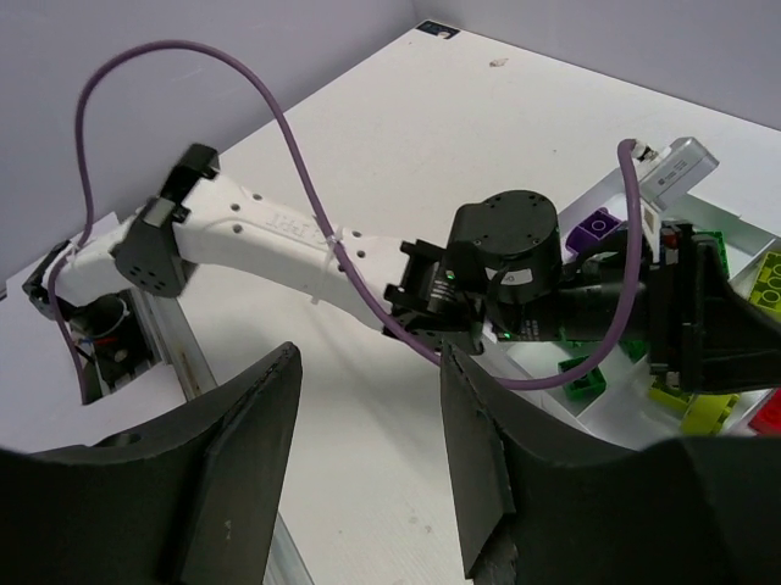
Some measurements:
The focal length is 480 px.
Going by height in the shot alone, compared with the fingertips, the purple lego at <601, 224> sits higher.
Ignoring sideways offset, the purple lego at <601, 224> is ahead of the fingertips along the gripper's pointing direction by 0.296 m.
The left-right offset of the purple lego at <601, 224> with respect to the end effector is 0.224 m right.
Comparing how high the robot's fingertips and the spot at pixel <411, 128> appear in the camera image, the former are lower.
